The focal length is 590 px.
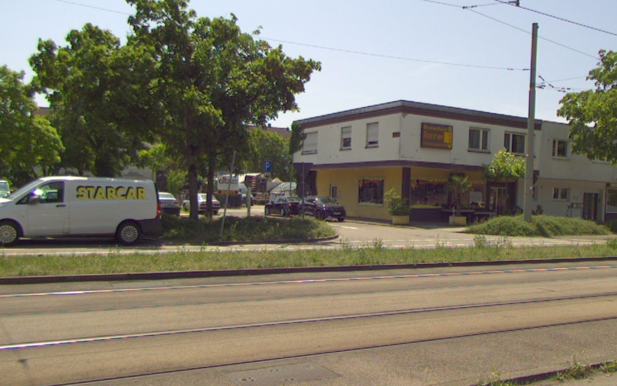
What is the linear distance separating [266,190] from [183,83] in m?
46.9

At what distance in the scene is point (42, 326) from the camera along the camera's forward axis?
6.83m

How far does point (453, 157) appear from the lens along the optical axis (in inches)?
1440

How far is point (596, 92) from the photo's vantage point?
31532 millimetres

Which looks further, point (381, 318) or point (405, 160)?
point (405, 160)

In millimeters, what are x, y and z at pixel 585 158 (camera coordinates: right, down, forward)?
(20404, -2432, 42545)

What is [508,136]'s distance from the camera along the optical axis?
1538 inches

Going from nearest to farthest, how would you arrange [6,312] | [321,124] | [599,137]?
[6,312]
[599,137]
[321,124]

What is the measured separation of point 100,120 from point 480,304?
16862mm

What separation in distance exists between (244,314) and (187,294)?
5.67 ft

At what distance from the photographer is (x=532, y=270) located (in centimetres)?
1308

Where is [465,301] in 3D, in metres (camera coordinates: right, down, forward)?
(2.46, 1.64, 9.05)

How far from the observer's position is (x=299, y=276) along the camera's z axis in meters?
11.2

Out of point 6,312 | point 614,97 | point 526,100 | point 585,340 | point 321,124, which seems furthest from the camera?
point 321,124

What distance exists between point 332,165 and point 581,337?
1432 inches

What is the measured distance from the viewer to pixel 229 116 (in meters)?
24.2

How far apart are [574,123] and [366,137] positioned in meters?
13.6

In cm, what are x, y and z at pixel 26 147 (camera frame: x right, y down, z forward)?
(-1951, -299, 4212)

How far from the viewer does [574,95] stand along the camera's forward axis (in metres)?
37.0

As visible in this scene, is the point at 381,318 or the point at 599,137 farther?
the point at 599,137

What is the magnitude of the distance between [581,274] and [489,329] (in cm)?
663

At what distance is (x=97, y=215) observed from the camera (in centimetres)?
1750

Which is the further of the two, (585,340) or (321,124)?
(321,124)
